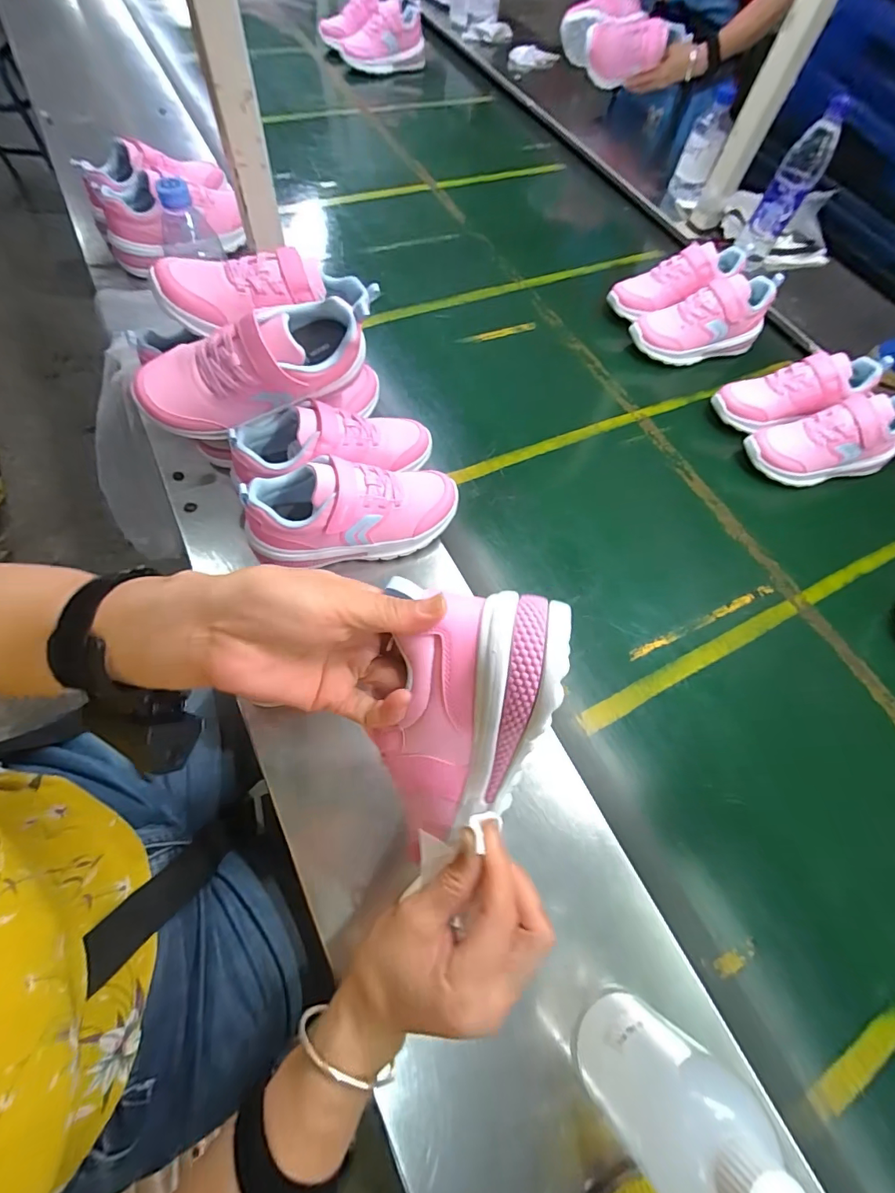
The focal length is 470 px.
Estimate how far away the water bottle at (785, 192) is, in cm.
81.7
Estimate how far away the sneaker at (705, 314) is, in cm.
76.6
